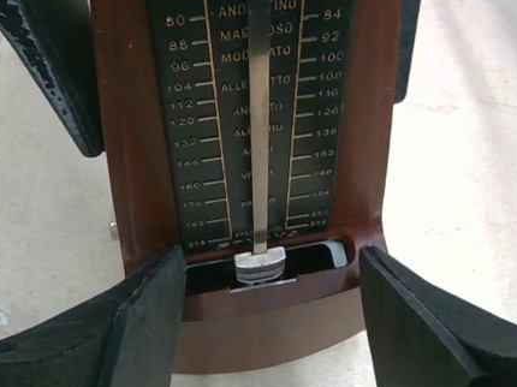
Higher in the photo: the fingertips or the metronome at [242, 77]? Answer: the metronome at [242, 77]
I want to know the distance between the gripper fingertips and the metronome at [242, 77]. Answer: 0.065 m
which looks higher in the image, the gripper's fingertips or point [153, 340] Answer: the gripper's fingertips
